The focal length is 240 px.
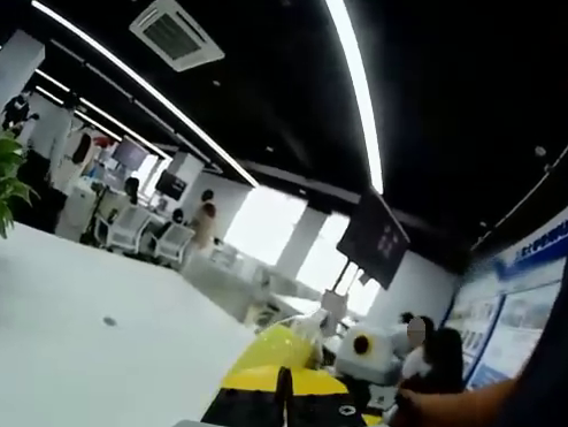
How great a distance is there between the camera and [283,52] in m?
2.093

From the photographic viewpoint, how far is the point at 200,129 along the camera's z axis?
164.35 inches

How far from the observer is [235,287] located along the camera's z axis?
131.2cm

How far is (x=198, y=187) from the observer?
662.2cm

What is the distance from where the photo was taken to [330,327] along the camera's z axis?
3.837 feet

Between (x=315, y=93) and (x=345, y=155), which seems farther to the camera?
(x=345, y=155)

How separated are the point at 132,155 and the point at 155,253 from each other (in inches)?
55.68

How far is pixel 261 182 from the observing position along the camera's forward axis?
596.2 centimetres

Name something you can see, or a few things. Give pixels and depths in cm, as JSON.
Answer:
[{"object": "yellow bagged block", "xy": [276, 349], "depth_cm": 11.1}]

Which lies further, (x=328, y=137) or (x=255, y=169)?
(x=255, y=169)

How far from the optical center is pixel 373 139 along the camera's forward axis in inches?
84.33

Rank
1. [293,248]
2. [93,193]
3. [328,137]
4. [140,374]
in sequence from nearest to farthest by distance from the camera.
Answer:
1. [140,374]
2. [93,193]
3. [328,137]
4. [293,248]

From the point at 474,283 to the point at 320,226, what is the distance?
10.977 ft

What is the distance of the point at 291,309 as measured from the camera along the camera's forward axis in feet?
7.549

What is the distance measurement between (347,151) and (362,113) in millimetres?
1534

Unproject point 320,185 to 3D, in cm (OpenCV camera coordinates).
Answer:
(69.8, -54.2, 469.1)

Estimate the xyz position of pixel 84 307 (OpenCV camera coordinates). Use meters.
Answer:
(-0.533, 0.221, 0.446)

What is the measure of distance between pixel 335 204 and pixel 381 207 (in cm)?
394.8
